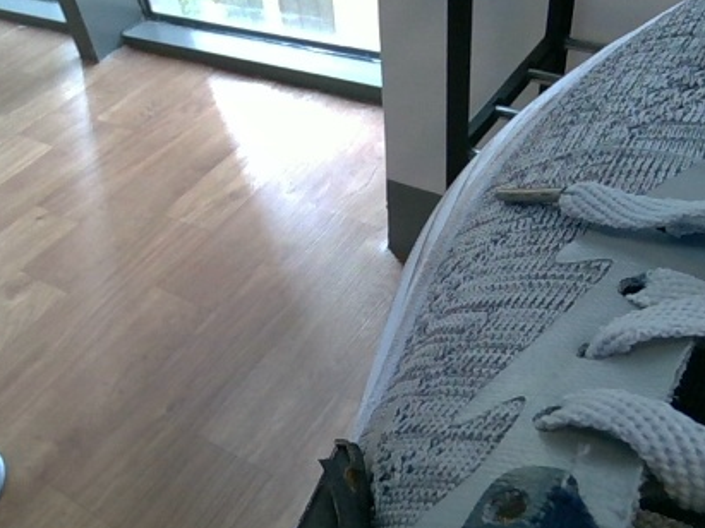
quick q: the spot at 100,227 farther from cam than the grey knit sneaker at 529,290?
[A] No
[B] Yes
B
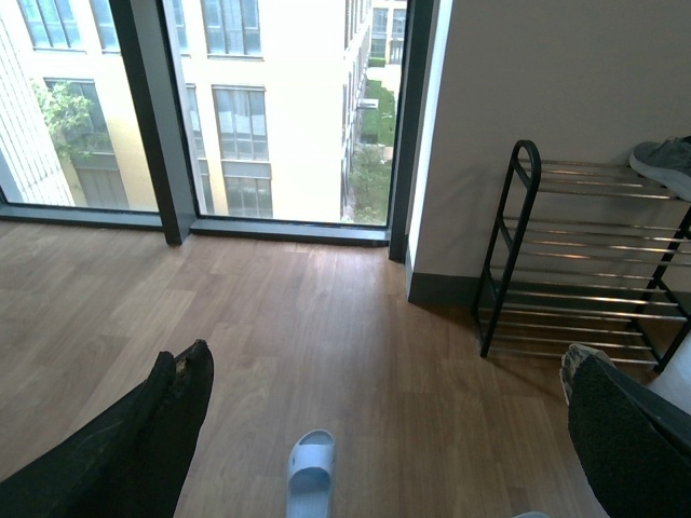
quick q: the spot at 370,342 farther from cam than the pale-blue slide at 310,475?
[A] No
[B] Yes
B
